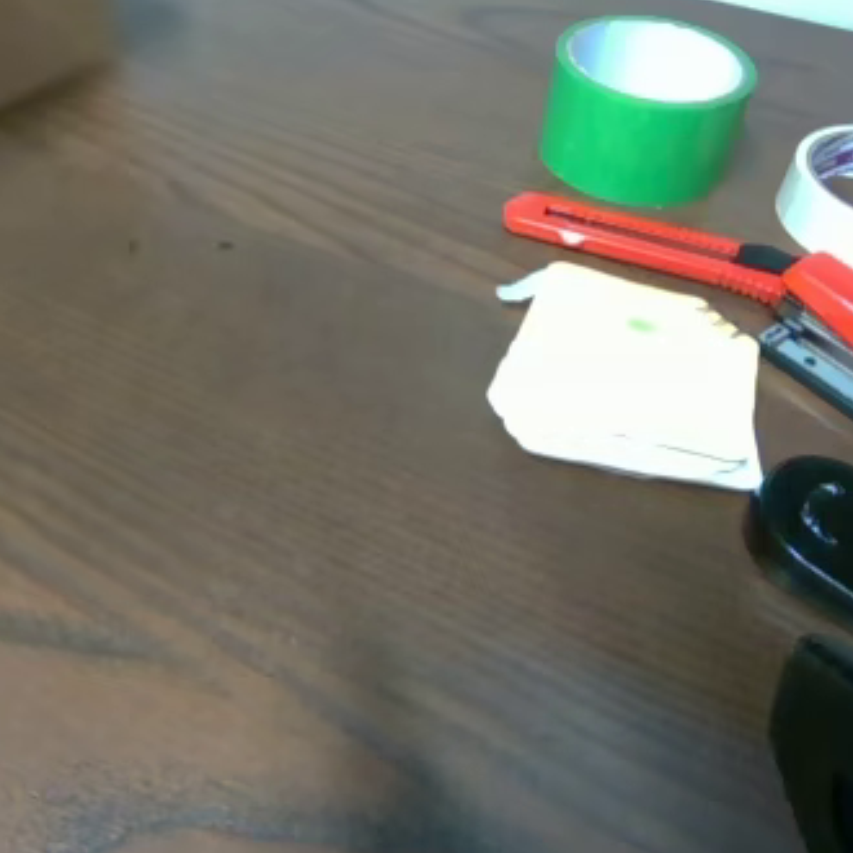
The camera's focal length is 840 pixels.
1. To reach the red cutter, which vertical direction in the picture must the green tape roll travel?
down
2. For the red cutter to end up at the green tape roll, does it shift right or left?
left
